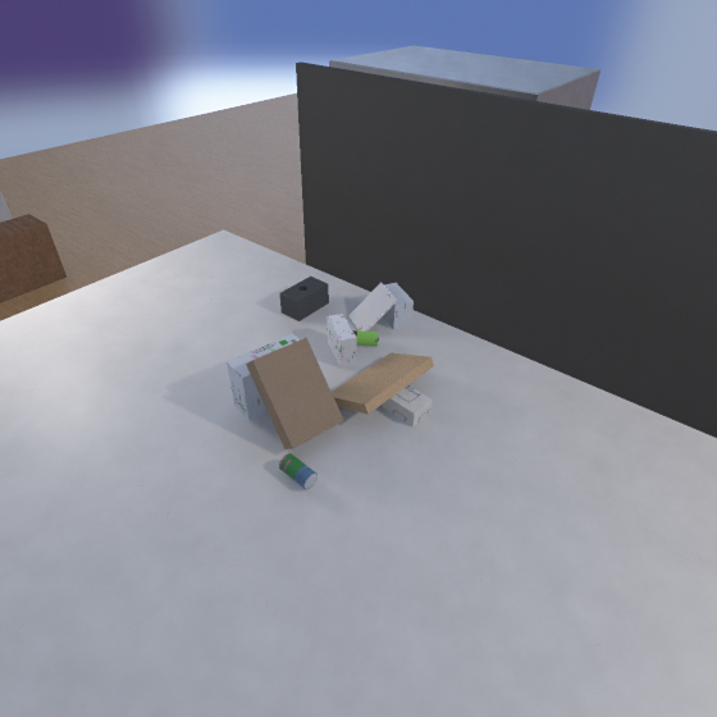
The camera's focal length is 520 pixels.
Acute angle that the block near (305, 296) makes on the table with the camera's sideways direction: 51 deg
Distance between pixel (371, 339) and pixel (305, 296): 16.5 cm
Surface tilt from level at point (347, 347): 90 deg
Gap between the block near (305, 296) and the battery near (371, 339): 11.5 cm
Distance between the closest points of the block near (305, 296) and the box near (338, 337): 9.0 cm
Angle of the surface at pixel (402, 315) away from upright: 0 deg
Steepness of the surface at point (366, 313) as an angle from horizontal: 42 deg
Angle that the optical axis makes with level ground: 38 deg
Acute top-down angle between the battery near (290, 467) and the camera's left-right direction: 42 deg
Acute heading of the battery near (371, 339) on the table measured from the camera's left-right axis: 5 deg
